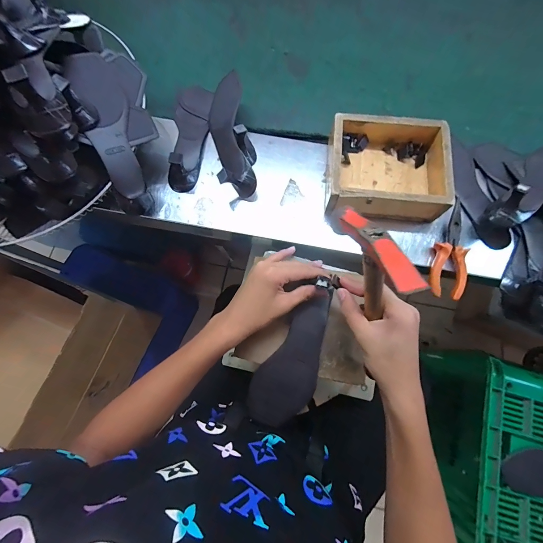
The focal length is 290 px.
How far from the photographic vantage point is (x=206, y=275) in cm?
124.9

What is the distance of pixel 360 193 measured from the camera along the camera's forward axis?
43.0cm

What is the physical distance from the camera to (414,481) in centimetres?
29.6

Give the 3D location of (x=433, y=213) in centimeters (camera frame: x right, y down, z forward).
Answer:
(25.0, -9.0, 45.1)

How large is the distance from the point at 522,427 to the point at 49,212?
0.977m

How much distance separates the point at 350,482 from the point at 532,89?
0.796m

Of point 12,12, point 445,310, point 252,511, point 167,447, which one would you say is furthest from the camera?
point 445,310

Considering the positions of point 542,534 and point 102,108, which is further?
point 542,534

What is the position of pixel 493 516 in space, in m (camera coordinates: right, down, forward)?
(0.421, 0.466, 0.554)

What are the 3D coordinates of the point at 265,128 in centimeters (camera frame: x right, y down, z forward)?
(-1.2, -27.6, 56.1)

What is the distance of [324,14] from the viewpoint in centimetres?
62.7

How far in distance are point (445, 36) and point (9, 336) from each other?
119.4 centimetres

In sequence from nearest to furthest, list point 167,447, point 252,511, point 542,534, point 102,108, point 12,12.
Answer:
point 252,511, point 167,447, point 102,108, point 12,12, point 542,534

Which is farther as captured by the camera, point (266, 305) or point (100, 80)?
point (100, 80)

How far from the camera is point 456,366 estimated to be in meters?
1.131

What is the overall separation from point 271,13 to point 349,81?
23.1 cm

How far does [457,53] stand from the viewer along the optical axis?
0.597 m

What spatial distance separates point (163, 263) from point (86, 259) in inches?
10.61

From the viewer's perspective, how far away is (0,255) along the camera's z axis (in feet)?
2.099

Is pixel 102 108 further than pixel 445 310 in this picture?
No

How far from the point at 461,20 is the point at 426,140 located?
37.2 centimetres

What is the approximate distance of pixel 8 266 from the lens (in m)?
0.668

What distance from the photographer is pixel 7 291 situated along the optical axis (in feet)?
2.232
